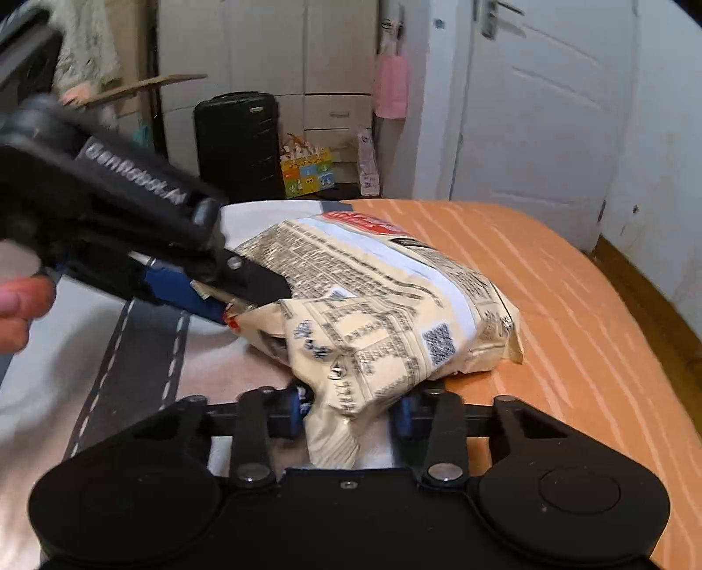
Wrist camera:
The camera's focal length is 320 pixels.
Find a white door. Give the pixel, then the depth in millimeters. (Use NOT_FOUND if it's out of view.)
<540, 117>, 874 millimetres
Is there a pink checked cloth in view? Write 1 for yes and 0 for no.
0
Find the distance between the pink bag and the camera. (Use NOT_FOUND if it's out of view.)
I'd say 1012 millimetres.
Which is closer to the camera if you compare the colourful box and the spot at pixel <339, 236>? (Use NOT_FOUND if it's out of view.)
The nearer one is the spot at pixel <339, 236>.
For my depth test, please say which of the spot at pixel <143, 71> and the spot at pixel <549, 395> is the farther object.
The spot at pixel <143, 71> is further.
